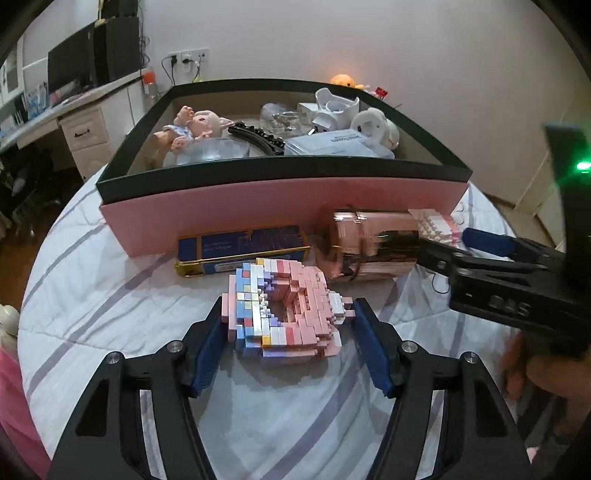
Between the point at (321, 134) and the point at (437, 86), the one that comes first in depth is the point at (321, 134).
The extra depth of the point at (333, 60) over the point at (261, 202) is 33.1 inches.
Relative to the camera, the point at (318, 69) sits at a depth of 39.9 inches.
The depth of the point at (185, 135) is 6.5 inches.
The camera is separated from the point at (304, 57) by 37.4 inches.
